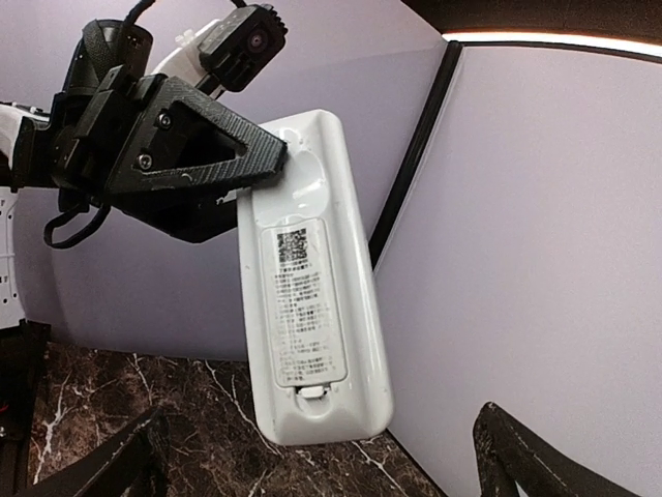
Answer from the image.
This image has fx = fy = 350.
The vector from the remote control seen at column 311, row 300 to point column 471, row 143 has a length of 765 mm.
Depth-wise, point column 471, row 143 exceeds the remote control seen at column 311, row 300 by 628 mm.
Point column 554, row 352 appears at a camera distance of 513 mm.
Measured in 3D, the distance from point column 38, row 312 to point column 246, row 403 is 477 mm.
